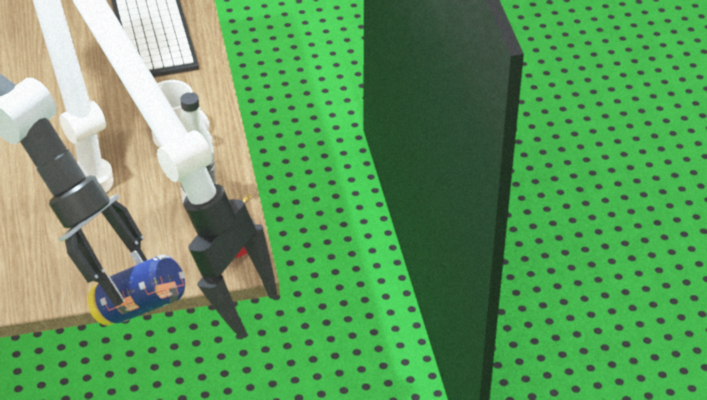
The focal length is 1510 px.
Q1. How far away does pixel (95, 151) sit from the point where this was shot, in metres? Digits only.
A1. 2.54

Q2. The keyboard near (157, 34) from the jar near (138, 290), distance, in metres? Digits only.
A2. 1.05

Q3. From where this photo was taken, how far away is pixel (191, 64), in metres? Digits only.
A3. 2.82

